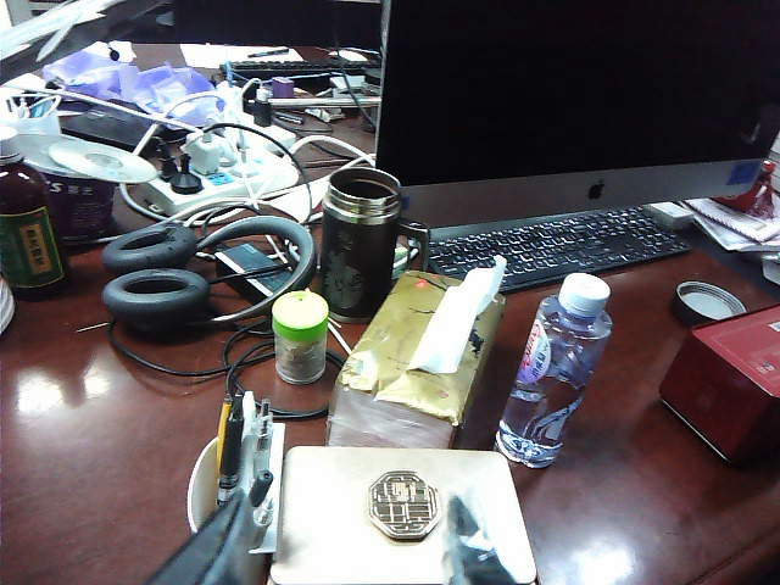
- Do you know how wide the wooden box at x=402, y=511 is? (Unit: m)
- 0.041 metres
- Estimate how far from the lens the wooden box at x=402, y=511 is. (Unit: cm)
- 33.3 centimetres
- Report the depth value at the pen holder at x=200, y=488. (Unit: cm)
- 32.8 centimetres
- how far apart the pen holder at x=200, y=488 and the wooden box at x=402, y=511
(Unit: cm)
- 12.0 centimetres
